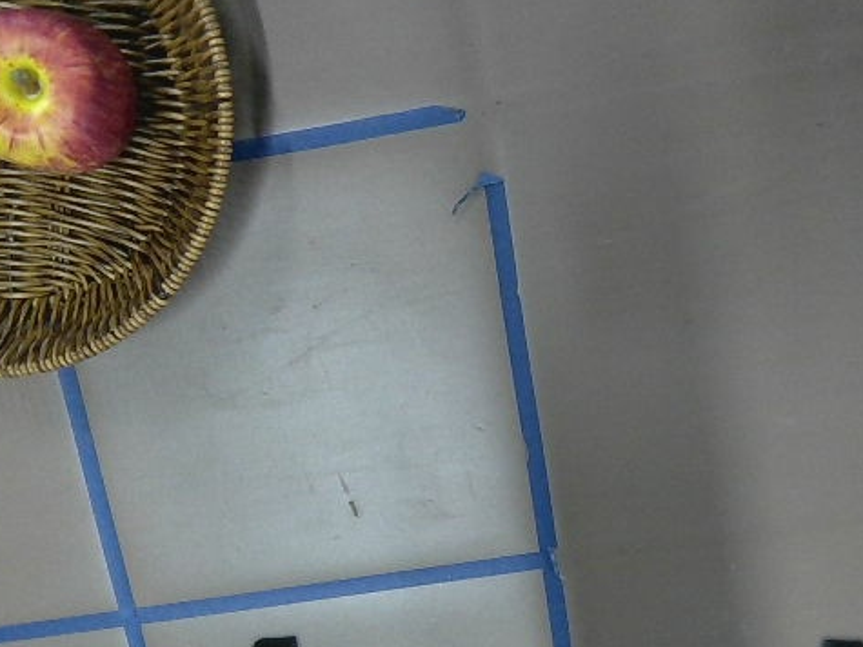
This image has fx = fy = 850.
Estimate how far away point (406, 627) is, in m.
0.47
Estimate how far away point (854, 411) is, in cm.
43.3
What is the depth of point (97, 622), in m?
0.47
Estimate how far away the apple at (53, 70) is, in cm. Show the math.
Actual size: about 6.5 cm
Endpoints: (22, 166), (72, 16)
Size in pixels = sqrt((72 - 22)^2 + (166 - 16)^2) = 158 px
Depth = focal length * actual size / size in pixels = 850 * 6.5 / 158 = 35.0 cm
